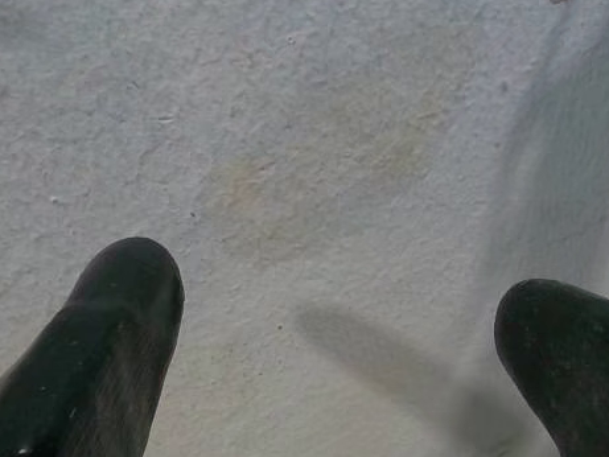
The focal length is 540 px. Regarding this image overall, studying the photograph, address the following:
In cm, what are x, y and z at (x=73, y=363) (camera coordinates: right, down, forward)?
(-2.7, 1.6, 6.3)

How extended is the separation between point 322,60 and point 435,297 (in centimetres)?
8.9

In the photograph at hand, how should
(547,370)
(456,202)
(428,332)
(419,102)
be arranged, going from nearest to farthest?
1. (547,370)
2. (419,102)
3. (456,202)
4. (428,332)

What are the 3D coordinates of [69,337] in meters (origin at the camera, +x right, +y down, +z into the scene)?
(-0.029, 0.014, 0.067)

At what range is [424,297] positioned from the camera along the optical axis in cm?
17.4

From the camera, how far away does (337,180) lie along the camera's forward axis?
0.459 ft

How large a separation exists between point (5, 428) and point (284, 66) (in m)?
0.090

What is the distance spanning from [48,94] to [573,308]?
10.3cm

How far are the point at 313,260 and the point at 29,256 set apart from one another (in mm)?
71

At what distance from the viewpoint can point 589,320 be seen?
76 millimetres

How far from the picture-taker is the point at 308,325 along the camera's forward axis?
16.4 centimetres

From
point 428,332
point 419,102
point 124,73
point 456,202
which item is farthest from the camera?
point 428,332

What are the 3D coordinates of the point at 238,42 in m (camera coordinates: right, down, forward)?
(-0.014, -0.039, 0.115)

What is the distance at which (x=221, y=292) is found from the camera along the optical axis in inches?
5.78

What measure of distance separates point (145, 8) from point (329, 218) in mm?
67

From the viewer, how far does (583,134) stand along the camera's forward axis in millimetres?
157

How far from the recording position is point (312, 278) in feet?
0.508

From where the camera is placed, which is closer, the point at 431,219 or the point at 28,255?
the point at 28,255

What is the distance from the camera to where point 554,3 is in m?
0.134

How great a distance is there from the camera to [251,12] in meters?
0.112

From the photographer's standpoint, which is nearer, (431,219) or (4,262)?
(4,262)
